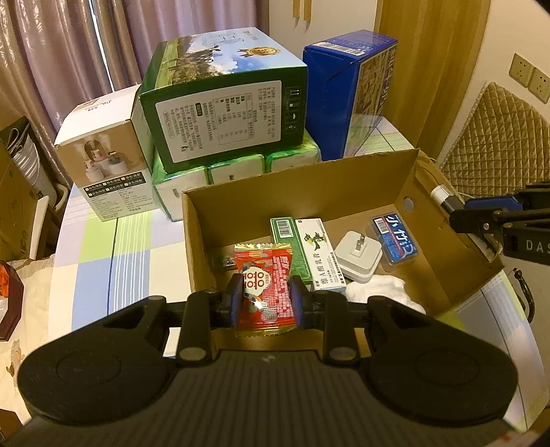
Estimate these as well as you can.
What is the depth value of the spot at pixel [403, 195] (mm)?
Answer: Estimated at 389mm.
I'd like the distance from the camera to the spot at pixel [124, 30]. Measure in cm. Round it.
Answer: Somewhere near 79cm.
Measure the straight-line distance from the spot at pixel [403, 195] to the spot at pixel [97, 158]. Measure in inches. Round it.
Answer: It comes to 19in.
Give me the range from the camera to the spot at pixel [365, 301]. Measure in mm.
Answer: Around 298mm.
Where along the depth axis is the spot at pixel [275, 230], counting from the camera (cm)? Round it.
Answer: I'd estimate 32cm.
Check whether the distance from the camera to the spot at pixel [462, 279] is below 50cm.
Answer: yes
